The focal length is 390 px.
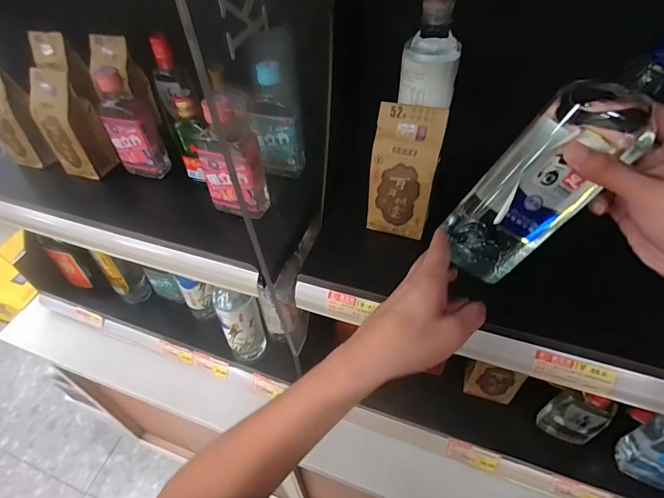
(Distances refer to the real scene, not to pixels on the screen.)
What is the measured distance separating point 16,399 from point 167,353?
1.155m

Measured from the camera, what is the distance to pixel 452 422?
0.761 meters

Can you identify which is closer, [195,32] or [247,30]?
[195,32]

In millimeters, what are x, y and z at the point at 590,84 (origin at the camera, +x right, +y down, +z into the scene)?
(205, -131, 329)

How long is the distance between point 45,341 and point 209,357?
1.104 feet

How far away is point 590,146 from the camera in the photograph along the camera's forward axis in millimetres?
307

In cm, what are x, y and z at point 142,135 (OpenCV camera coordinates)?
(-25.5, -15.1, 50.7)

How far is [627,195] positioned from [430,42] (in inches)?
9.94

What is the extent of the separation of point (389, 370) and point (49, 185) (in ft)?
2.014

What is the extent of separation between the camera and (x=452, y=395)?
0.767 metres

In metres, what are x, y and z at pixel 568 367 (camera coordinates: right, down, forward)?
(0.214, 0.108, 0.374)

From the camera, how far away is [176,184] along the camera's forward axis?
590mm

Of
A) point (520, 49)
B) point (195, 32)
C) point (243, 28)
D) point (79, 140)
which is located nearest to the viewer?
point (195, 32)

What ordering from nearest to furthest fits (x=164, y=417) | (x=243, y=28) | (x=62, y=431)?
(x=243, y=28) → (x=164, y=417) → (x=62, y=431)

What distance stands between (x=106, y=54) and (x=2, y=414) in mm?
1466

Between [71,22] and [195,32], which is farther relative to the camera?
[71,22]

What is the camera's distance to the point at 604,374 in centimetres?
36.5

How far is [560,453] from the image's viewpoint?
0.669 m

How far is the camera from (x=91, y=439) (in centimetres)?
130.2

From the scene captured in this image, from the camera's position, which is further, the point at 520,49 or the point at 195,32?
the point at 520,49

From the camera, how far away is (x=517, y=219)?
13.80 inches

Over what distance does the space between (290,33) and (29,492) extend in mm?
1550

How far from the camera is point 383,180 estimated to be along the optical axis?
0.434 m
